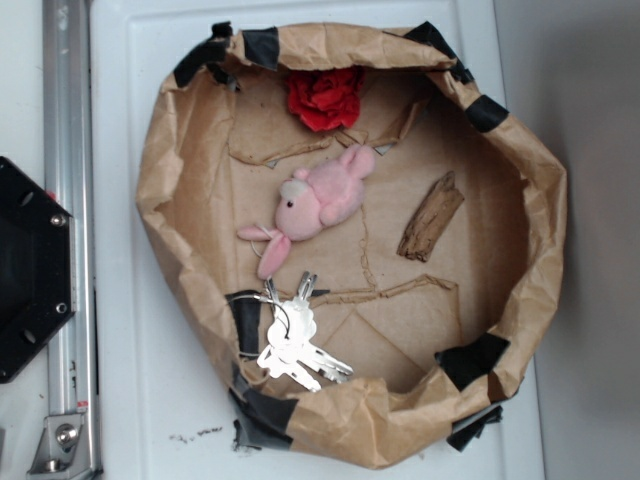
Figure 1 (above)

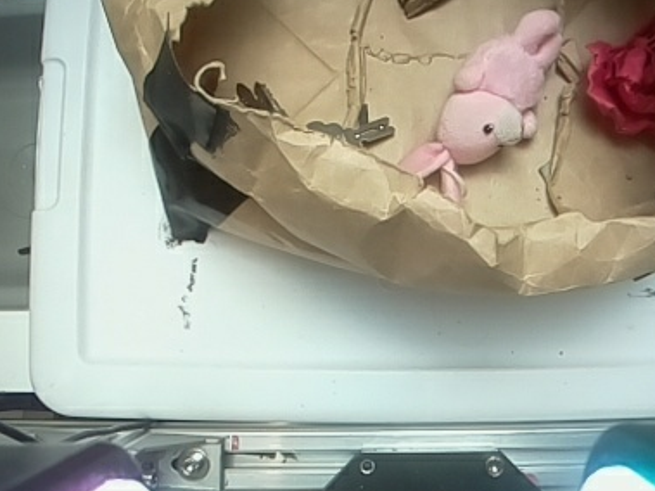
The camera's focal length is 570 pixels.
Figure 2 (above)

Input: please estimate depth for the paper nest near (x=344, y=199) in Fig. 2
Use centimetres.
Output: 17.9
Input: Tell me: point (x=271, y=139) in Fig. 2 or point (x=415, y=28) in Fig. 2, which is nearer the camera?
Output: point (x=271, y=139) in Fig. 2
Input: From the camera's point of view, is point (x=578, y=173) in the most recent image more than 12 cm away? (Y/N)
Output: Y.
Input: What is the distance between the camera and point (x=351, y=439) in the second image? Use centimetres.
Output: 28.2
